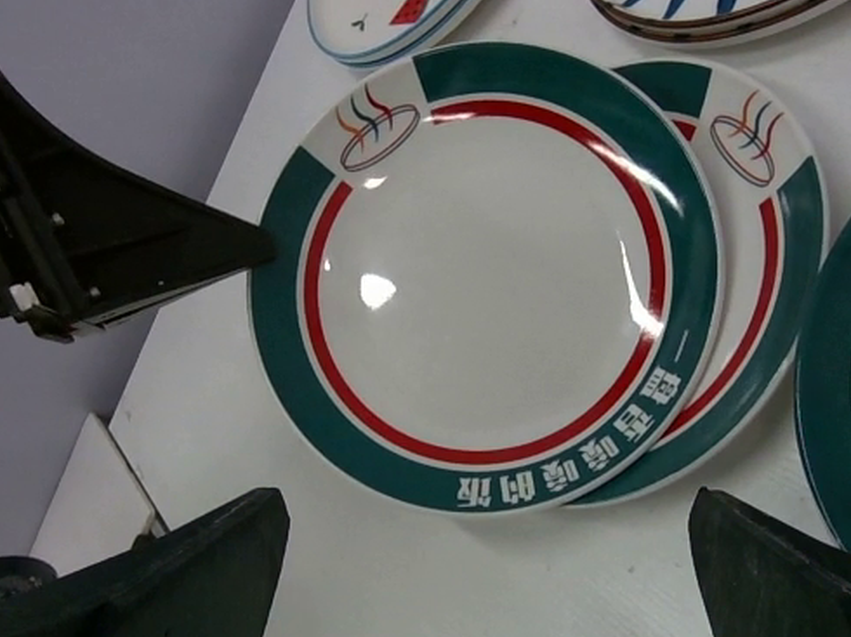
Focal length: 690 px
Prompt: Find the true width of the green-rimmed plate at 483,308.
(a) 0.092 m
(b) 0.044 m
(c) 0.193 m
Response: (c) 0.193 m

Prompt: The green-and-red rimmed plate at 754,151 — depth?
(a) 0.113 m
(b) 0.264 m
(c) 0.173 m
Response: (b) 0.264 m

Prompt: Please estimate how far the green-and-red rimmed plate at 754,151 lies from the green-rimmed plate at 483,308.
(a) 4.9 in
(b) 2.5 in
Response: (a) 4.9 in

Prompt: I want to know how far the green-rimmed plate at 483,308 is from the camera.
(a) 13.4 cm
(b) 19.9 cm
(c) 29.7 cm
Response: (c) 29.7 cm

